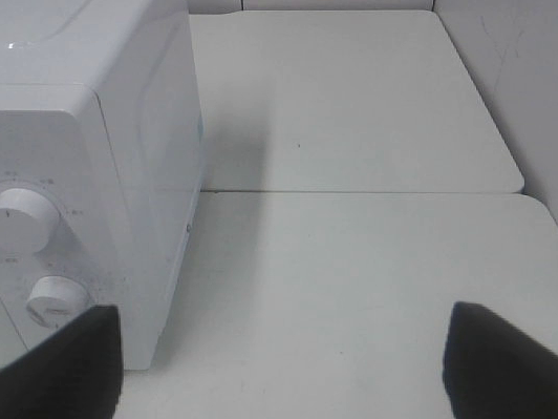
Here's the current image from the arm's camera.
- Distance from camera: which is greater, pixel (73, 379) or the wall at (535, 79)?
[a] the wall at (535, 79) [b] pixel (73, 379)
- a
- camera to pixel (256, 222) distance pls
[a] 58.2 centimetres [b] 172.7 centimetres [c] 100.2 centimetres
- a
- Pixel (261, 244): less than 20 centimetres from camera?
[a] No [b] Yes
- a
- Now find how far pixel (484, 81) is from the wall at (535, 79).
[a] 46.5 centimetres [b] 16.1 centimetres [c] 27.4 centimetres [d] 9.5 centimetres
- b
